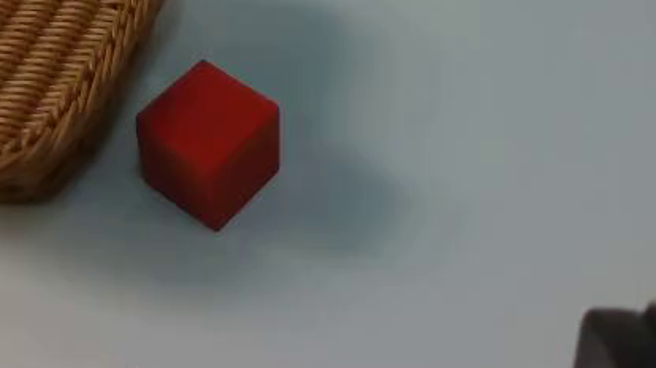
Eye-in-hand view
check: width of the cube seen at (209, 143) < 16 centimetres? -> yep
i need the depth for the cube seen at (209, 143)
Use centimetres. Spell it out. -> forty-three centimetres
